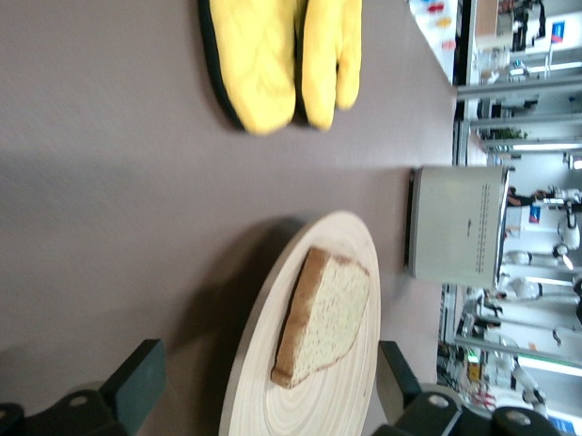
**Find a plate. Give the pixel, then the depth in centimetres. Write None for anything that's not in the picture.**
(309,419), 35.3 cm

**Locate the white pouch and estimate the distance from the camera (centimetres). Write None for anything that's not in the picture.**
None

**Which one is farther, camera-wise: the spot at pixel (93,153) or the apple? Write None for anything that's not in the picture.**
None

